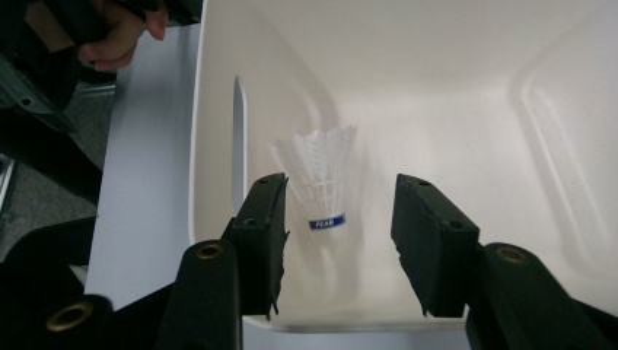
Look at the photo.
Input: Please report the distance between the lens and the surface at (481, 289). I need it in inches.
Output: The depth is 2.5 inches.
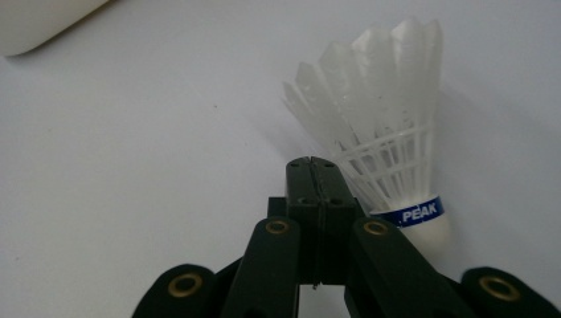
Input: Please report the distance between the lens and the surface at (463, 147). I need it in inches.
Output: The depth is 5.1 inches.
